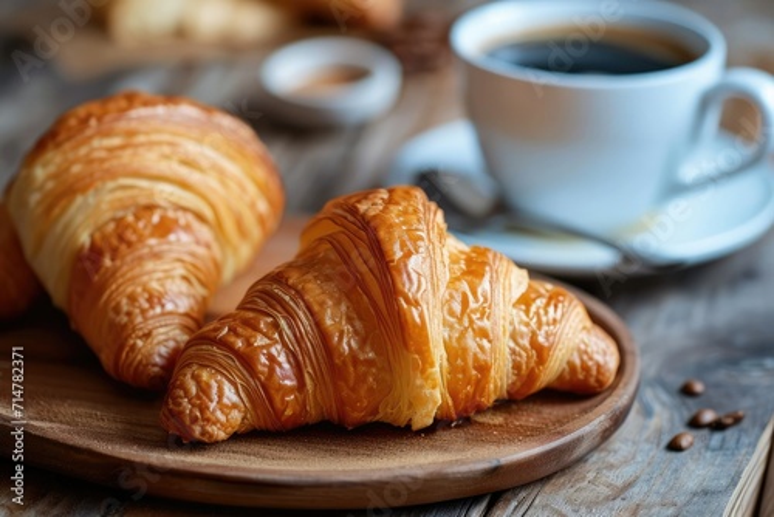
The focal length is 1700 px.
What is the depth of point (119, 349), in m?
0.499
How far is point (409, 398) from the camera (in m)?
0.476
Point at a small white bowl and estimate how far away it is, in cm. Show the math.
Location: (330, 96)
Opposite edges: (262, 85), (401, 78)
Apparent size = √((401 - 262)² + (85 - 78)²) = 139 px
Physical size ≈ 6.1 cm
Distance = focal length × physical size / apparent size = 1700 × 6.1 / 139 = 74.6 cm
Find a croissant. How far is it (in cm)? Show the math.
Location: (384, 330)
Opposite edges: (180, 358), (582, 305)
Apparent size = √((582 - 180)² + (358 - 305)²) = 405 px
Physical size ≈ 11.4 cm
Distance = focal length × physical size / apparent size = 1700 × 11.4 / 405 = 47.9 cm
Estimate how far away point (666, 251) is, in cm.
58.0
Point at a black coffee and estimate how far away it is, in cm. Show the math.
Location: (595, 51)
Opposite edges: (489, 51), (695, 56)
Apparent size = √((695 - 489)² + (56 - 51)²) = 206 px
Physical size ≈ 7.6 cm
Distance = focal length × physical size / apparent size = 1700 × 7.6 / 206 = 62.7 cm
